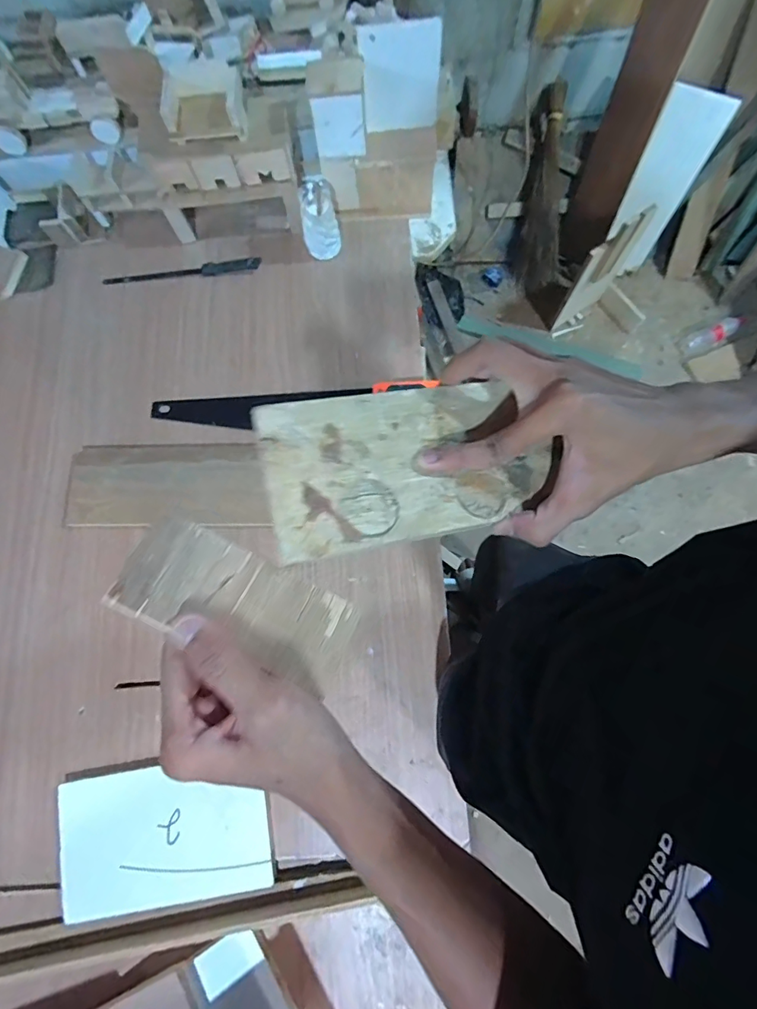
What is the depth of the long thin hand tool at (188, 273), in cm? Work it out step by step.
Edges: (103, 284), (262, 262)
True span across the line of sight ~ 29.9 cm
Span in the image = sqrt((262 - 103)**2 + (284 - 262)**2) = 161 px
Focal length ~ 460 px
Depth = focal length * true span / span in the image = 460 * 29.9 / 161 = 85.4 cm
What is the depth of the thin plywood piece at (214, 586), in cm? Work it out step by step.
Edges: (131, 553), (343, 655)
True span across the line of sight ~ 12.6 cm
Span in the image = sqrt((343 - 131)**2 + (655 - 553)**2) = 235 px
Depth = focal length * true span / span in the image = 460 * 12.6 / 235 = 24.7 cm
